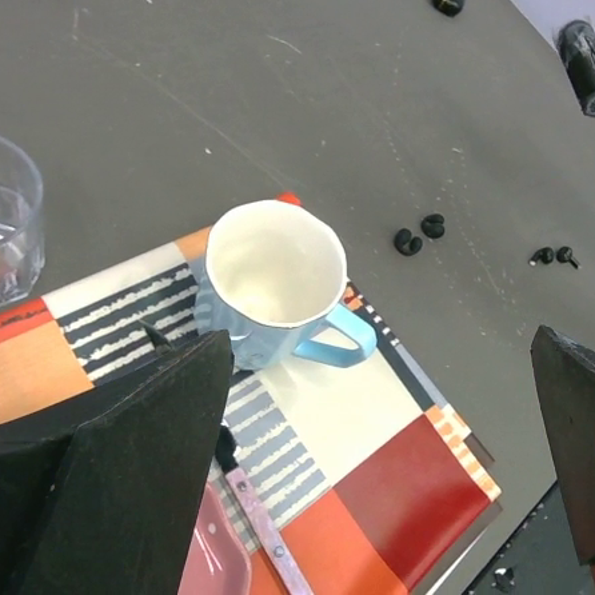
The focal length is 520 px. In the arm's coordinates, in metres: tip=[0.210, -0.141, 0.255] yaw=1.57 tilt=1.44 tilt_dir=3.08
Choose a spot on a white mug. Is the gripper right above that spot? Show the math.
White mug: pixel (272, 280)
Where the gripper would land: (245, 482)
Gap right in the image ≈ -0.014 m (as if seen from straight overhead; perspective puts the point's pixel right of the landing spot)
Gap up in the image ≈ 0.091 m
Image right, in the arm's axes = (cos(yaw), sin(yaw)) = (cos(1.57), sin(1.57)) = (0.001, 1.000)
Image up, in the arm's axes = (-sin(yaw), cos(yaw)) = (-1.000, 0.001)
Move = gap right * image right + gap up * image up = -0.014 * (0.001, 1.000) + 0.091 * (-1.000, 0.001) = (-0.091, -0.014) m
Goal = tip + move = (0.210, -0.141) + (-0.091, -0.014) = (0.119, -0.155) m
Distance to move = sqrt((-0.091)^2 + (-0.014)^2) = 0.092 m
Lined up (within 0.02 m)? 0.092 >= 0.02, so no
